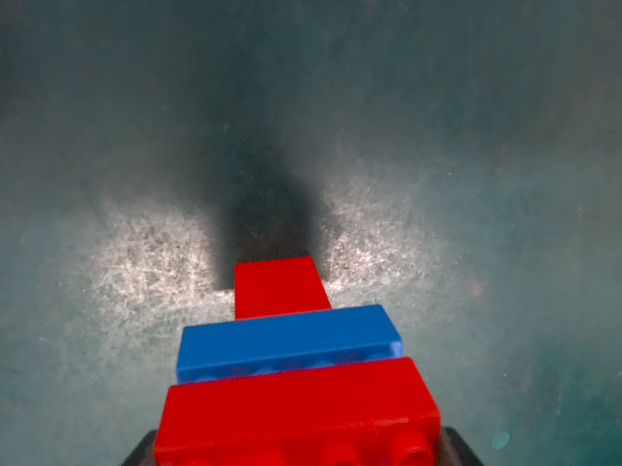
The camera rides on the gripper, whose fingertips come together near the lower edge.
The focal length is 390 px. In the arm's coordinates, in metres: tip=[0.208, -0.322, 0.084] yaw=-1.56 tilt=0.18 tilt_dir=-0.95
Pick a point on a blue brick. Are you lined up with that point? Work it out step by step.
Blue brick: at (352, 335)
Going straight down, the gripper lands at: (296, 461)
Offset right in the image: about 0.017 m
Offset up in the image: about 0.023 m
Image right, in the arm's axes = (cos(yaw), sin(yaw)) = (cos(-1.56), sin(-1.56)) = (0.011, -1.000)
Image up, in the arm's axes = (-sin(yaw), cos(yaw)) = (1.000, 0.011)
Move = offset right * image right + offset up * image up = 0.017 * (0.011, -1.000) + 0.023 * (1.000, 0.011) = (0.023, -0.017) m
Goal = tip + move = (0.208, -0.322) + (0.023, -0.017) = (0.231, -0.339) m
Distance to move = sqrt(0.023^2 + (-0.017)^2) = 0.029 m
Lined up (within 0.02 m)? 0.029 >= 0.02, so no
